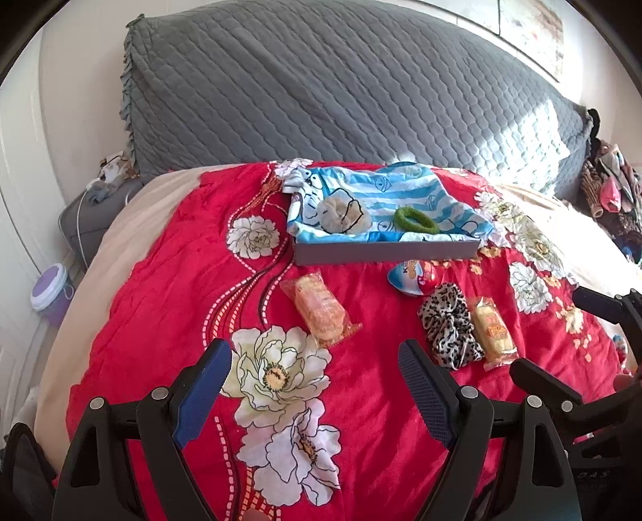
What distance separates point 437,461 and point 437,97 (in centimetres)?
88.7

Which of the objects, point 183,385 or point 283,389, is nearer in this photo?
point 183,385

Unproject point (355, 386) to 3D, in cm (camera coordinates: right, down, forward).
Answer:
(3.5, 11.3, 23.2)

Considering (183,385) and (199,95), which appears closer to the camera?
(183,385)

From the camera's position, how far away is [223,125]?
57.6 centimetres

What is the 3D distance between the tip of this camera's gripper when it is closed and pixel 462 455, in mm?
95

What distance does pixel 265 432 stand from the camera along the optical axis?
18.7 cm

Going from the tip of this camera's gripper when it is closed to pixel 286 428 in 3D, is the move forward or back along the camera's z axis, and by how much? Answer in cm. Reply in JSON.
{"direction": "forward", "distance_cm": 5.9}

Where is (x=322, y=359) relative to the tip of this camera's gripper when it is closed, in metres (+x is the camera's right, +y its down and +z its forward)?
(0.002, 0.057, 0.128)

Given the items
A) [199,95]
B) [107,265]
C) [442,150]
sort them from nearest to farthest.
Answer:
[107,265] → [199,95] → [442,150]

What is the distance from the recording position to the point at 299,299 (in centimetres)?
29.5

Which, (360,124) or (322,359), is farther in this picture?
(360,124)

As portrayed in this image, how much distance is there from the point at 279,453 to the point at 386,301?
0.220 metres

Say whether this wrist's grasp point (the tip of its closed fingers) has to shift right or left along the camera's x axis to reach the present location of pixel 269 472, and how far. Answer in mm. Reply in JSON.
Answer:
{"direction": "left", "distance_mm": 44}

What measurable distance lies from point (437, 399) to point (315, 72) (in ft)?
2.467

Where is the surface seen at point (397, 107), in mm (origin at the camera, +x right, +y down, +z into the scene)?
(231, -506, 601)

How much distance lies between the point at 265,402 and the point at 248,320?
100 mm

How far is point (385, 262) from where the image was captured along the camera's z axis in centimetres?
36.4

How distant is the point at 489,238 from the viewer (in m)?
0.402

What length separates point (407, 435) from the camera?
188 millimetres

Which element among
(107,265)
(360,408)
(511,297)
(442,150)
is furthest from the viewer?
(442,150)

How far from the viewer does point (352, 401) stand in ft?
0.718

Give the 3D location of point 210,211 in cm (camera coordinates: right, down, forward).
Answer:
(-20.3, -11.7, 41.7)

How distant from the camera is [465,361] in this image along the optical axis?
22.7 cm

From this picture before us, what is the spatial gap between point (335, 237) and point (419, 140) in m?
0.595

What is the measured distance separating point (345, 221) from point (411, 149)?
523 mm

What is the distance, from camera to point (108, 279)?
0.304 m
